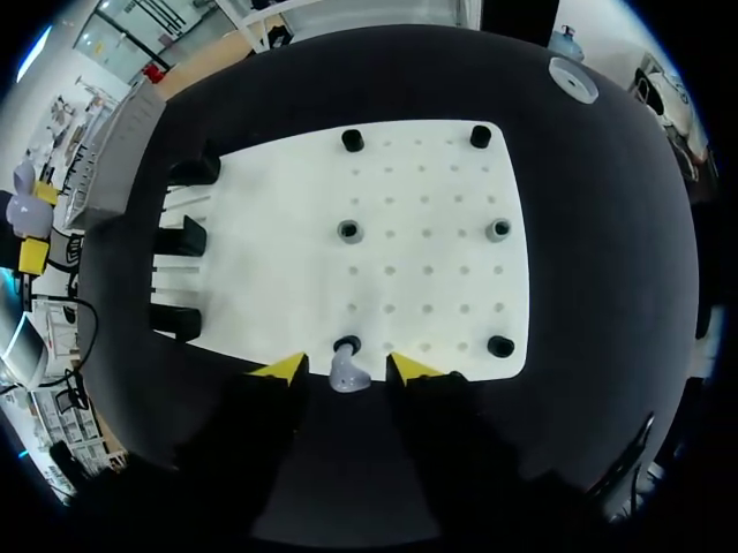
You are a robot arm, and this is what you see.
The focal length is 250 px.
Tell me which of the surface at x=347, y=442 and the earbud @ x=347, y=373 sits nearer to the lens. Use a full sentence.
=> Of the surface at x=347, y=442 and the earbud @ x=347, y=373, nearest the camera position is the earbud @ x=347, y=373.
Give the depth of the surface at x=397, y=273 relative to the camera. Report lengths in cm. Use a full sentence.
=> The range from the camera to the surface at x=397, y=273 is 12.8 cm.
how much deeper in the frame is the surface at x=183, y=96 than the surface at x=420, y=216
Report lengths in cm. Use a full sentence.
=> The distance from the camera to the surface at x=183, y=96 exceeds that to the surface at x=420, y=216 by 11.3 cm.
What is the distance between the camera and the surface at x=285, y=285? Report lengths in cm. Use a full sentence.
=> The picture puts the surface at x=285, y=285 at a depth of 14.2 cm.
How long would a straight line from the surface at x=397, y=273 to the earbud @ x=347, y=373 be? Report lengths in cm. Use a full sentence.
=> The distance of the surface at x=397, y=273 from the earbud @ x=347, y=373 is about 5.9 cm.
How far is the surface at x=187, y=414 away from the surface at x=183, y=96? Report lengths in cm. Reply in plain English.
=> Straight-line distance, the surface at x=187, y=414 to the surface at x=183, y=96: 43.9 cm.
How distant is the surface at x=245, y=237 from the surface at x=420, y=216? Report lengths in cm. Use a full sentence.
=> As the crow flies, the surface at x=420, y=216 to the surface at x=245, y=237 is 11.3 cm.
